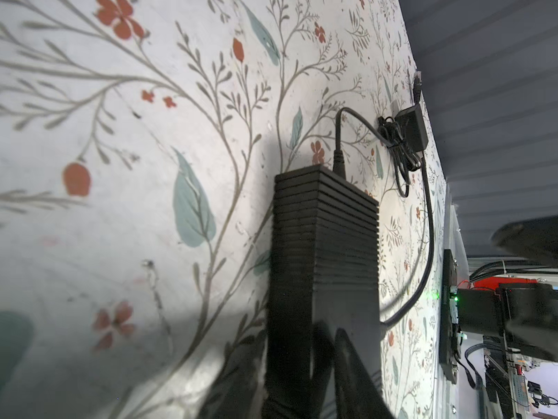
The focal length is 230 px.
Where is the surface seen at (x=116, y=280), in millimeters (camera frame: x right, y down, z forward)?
(-45, 19, 71)

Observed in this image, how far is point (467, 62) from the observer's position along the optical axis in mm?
404

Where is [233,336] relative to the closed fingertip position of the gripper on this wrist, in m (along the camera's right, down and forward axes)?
(-0.026, -0.005, 0.000)

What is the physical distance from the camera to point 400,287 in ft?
0.753

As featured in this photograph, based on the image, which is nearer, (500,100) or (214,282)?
(214,282)

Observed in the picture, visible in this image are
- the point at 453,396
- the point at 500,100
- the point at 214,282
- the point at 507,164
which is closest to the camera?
the point at 214,282

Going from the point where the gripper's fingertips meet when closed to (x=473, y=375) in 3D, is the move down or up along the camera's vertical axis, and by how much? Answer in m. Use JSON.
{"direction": "down", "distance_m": 0.280}

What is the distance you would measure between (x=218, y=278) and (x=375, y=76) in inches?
10.16

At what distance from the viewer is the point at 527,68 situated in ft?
1.206

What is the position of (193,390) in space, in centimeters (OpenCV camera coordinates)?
(-2.8, 5.6, 8.1)

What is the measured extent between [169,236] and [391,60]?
1.146 ft

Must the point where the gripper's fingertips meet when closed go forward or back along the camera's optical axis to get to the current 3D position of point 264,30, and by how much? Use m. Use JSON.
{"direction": "forward", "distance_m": 0.034}

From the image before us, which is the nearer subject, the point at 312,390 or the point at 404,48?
the point at 312,390

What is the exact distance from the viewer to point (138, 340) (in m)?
0.073

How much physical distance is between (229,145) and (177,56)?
34 mm

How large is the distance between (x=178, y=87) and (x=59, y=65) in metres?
0.031

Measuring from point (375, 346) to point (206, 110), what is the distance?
13.3 centimetres

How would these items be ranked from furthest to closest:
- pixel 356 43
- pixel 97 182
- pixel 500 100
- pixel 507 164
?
pixel 507 164
pixel 500 100
pixel 356 43
pixel 97 182

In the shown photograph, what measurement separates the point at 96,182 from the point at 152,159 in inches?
0.65

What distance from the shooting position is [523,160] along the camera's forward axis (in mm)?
442

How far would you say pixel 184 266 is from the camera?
0.275 ft

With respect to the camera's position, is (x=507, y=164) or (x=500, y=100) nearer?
(x=500, y=100)

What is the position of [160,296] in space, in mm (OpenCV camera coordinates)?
(-37, 26, 78)

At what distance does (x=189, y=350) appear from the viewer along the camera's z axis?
82 millimetres

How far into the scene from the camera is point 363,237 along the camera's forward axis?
124 mm

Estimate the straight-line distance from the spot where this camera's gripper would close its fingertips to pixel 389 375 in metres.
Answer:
0.149

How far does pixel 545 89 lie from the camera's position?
369 mm
